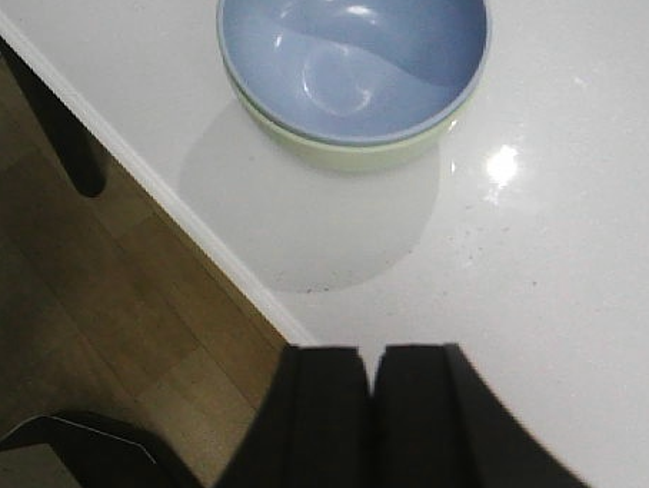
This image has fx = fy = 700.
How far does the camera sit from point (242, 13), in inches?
Depth: 14.2 in.
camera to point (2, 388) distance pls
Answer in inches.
It's about 43.1 in away.
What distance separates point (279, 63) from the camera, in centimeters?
The camera is 39.1 cm from point (279, 63).
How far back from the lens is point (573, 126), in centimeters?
Somewhere near 40.3 cm.
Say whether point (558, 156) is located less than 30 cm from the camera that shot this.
no
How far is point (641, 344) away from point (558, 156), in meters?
About 0.112 m, straight-line.
